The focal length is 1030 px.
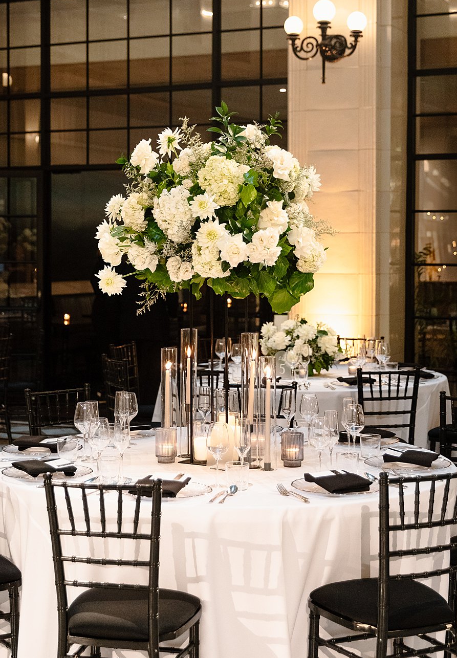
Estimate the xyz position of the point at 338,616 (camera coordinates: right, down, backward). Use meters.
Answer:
(0.38, 0.99, -3.59)

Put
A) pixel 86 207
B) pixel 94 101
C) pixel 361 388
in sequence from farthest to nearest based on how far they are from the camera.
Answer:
pixel 86 207 > pixel 94 101 > pixel 361 388

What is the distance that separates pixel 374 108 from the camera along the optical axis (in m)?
8.85

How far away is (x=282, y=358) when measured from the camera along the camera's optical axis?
729 cm

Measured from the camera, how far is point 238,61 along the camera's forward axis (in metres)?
9.95

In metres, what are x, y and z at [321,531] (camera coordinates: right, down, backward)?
(0.34, 0.74, -3.81)

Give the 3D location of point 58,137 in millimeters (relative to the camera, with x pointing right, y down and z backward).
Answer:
(-1790, -2013, -10788)

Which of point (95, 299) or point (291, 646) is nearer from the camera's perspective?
point (291, 646)

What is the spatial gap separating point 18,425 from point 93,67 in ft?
12.3

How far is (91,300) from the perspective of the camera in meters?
11.3

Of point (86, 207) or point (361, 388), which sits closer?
point (361, 388)

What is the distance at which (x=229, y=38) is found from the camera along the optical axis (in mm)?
9974

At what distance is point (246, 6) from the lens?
389 inches

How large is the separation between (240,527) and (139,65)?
7568 mm

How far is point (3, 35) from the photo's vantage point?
1101cm

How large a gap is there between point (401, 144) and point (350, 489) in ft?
19.6

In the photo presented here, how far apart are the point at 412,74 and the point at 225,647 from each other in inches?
269

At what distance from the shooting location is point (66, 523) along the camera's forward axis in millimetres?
3815

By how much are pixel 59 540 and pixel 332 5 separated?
253 inches

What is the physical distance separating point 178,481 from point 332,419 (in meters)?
0.74

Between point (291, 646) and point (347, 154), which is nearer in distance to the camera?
point (291, 646)

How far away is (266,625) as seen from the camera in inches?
148

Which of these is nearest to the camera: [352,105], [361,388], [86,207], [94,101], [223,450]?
[223,450]
